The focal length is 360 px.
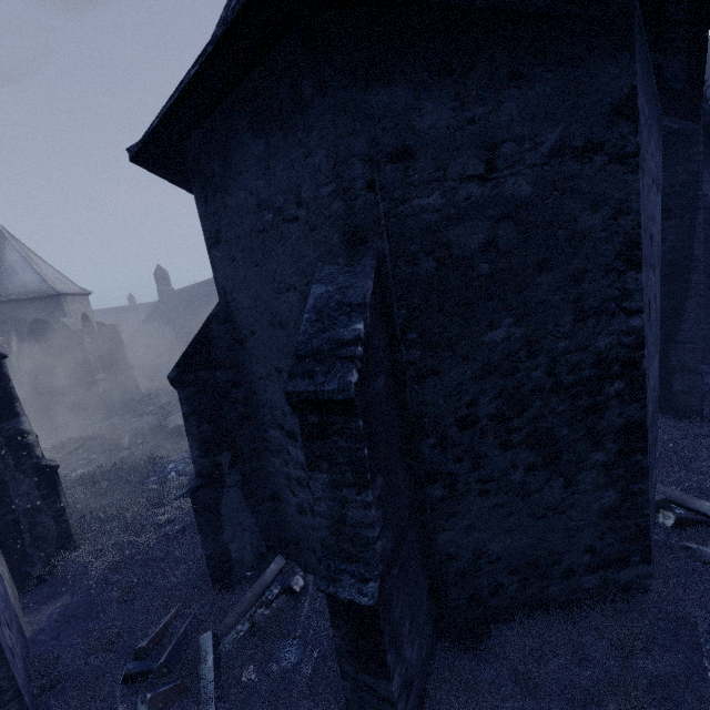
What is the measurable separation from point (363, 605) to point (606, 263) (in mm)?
4290

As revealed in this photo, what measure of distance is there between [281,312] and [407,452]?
2369 millimetres

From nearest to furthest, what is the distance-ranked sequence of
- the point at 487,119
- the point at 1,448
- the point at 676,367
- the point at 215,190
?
the point at 487,119 < the point at 215,190 < the point at 1,448 < the point at 676,367

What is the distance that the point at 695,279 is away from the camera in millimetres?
8078

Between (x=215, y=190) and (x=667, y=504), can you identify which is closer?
(x=215, y=190)

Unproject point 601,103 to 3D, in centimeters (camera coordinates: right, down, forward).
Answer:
(256, -261, 368)

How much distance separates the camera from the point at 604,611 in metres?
4.45

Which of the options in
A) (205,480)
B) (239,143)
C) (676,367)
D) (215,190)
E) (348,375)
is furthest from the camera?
(676,367)

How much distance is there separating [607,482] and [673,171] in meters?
7.68

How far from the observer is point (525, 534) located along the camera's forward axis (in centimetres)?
441

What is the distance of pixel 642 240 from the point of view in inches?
161

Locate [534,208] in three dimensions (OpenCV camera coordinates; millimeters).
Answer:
(1905, -1563, 3775)

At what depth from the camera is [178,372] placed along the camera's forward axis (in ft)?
17.4

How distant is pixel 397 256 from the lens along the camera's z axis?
3693 millimetres

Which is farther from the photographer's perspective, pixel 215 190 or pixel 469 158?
pixel 215 190

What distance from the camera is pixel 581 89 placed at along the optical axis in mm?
3637

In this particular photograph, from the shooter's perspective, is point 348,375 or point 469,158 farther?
point 469,158

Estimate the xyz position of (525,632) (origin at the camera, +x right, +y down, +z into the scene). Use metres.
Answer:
(2.12, 3.45, 4.41)

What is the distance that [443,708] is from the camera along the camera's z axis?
3.72 m

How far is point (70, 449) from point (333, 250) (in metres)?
17.0

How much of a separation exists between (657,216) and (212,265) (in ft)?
24.8

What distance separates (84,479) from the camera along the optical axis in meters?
12.1

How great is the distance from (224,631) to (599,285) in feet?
22.6
